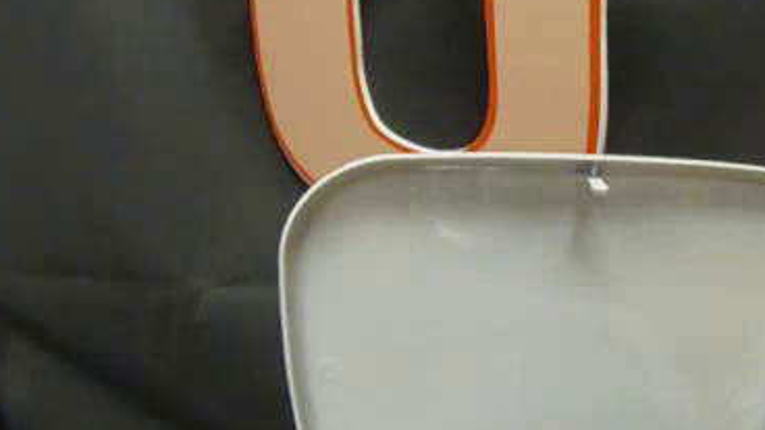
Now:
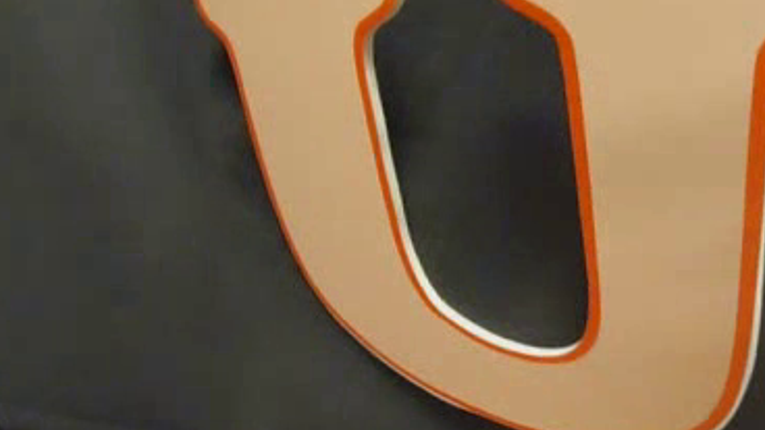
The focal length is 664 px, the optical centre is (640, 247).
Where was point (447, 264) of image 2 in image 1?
[389, 94]
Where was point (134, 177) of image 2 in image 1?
[147, 51]
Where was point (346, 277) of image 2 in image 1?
[300, 116]
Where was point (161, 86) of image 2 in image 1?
out of view
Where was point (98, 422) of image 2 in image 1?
[70, 274]
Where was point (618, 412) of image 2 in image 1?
hidden
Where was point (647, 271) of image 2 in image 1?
[528, 68]
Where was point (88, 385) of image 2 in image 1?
[69, 236]
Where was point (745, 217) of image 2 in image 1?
[592, 16]
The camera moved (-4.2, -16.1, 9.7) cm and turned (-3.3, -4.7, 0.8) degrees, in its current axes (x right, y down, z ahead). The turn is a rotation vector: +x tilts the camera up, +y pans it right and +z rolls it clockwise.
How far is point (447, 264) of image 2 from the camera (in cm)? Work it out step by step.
Match in image 1: (389, 94)
Lens distortion: too large to triangulate
Estimated depth ≈ 36.1 cm
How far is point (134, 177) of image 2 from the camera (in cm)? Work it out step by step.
Match in image 1: (147, 51)
Lens distortion: too large to triangulate
Estimated depth ≈ 36.7 cm
